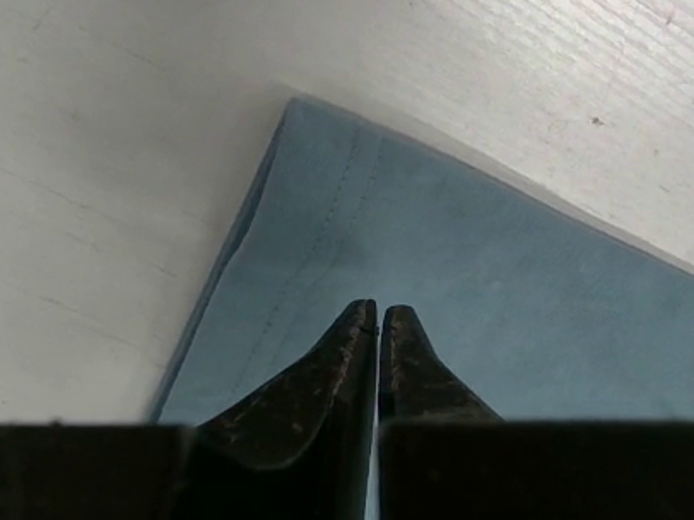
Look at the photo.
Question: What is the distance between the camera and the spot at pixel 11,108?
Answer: 0.170 m

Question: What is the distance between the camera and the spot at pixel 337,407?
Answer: 0.089 m

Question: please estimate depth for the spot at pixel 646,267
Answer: 0.184 m

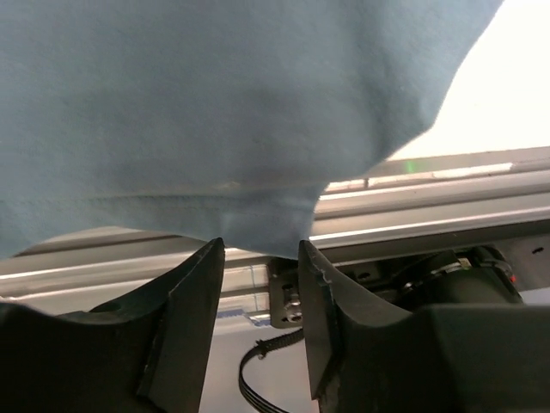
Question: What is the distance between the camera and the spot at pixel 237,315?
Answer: 0.206 m

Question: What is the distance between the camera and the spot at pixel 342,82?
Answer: 0.097 m

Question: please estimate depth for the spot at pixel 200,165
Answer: 0.114 m

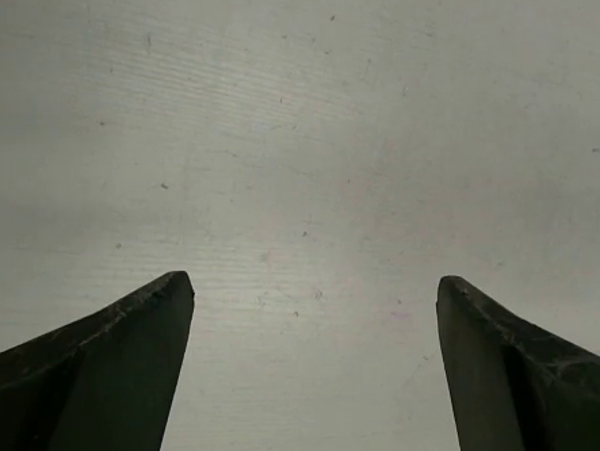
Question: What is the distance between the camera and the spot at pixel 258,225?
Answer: 0.338 m

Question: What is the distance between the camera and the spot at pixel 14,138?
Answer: 0.283 m

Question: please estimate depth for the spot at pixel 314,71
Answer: 0.331 m

